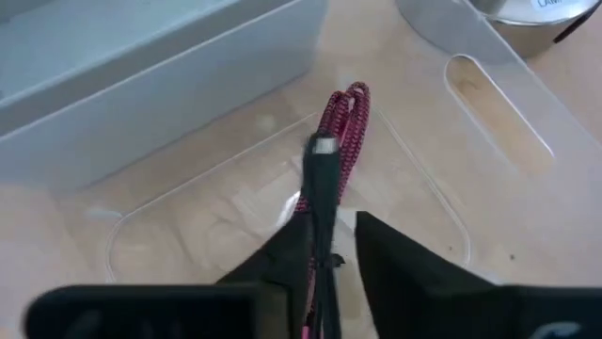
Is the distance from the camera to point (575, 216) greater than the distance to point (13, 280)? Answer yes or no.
Yes.
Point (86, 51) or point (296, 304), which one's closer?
Point (296, 304).
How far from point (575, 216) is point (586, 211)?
About 0.8 cm.
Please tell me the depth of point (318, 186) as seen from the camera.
About 11.7 cm.
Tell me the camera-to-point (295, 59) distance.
About 16.6 cm.
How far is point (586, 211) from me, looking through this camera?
About 17.7 cm.
